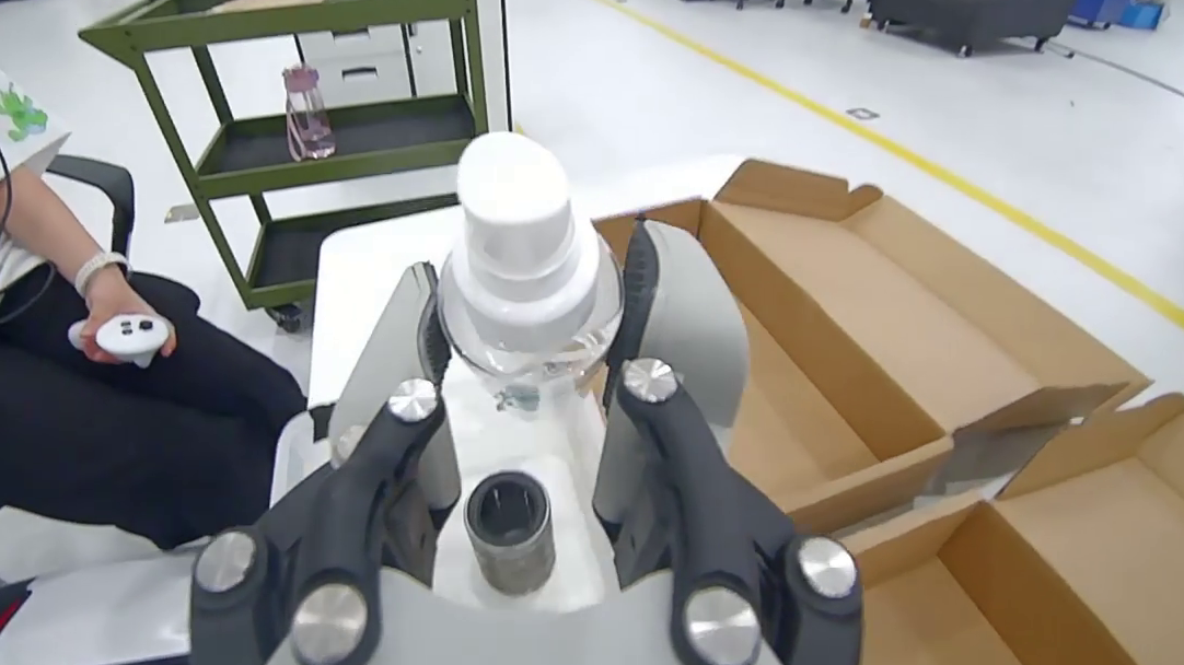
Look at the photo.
Adding atmospheric haze in post, where far objects fade toward gray, which of the bottle seen at <306, 117> or the dark cylindrical bearing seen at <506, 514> would keep more of its original color? The dark cylindrical bearing.
Taking the top-left corner as the origin, which would have the minimum y pixel coordinate, the bottle seen at <306, 117> or the dark cylindrical bearing? The bottle.
Suppose a person claims the dark cylindrical bearing is closer to the lens than the bottle seen at <306, 117>. Is that person right or wrong? Right.
For a vector drawn from the bottle seen at <306, 117> to the dark cylindrical bearing in image coordinates, does its horizontal component point right or left? Right.
A scanner reads this picture one horizontal line at a time, beginning with the top line. Which of the bottle seen at <306, 117> or the dark cylindrical bearing does it reach first? The bottle.
